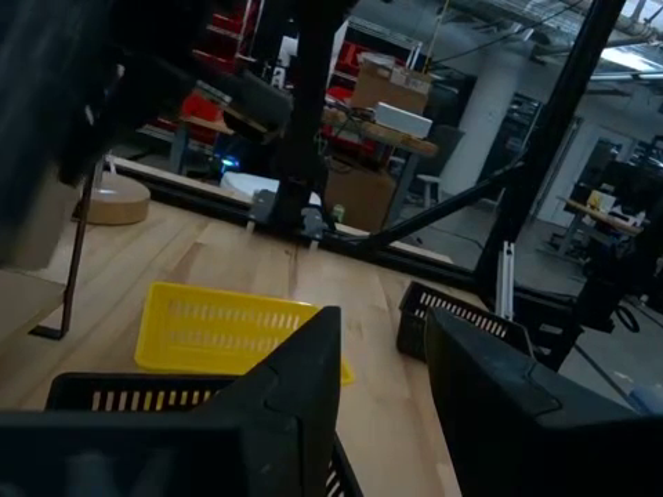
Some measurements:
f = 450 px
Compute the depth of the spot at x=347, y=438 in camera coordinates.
349 mm.
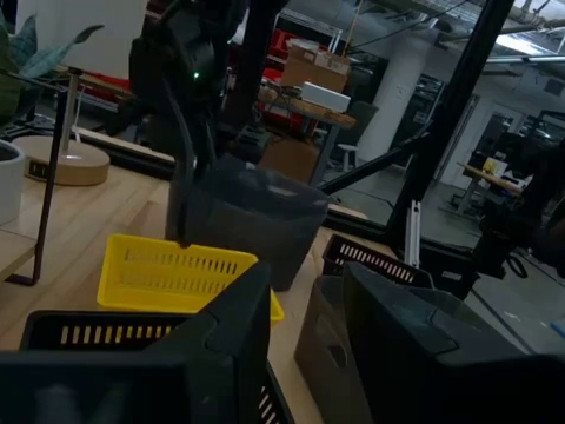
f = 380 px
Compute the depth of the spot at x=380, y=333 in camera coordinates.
79 mm.
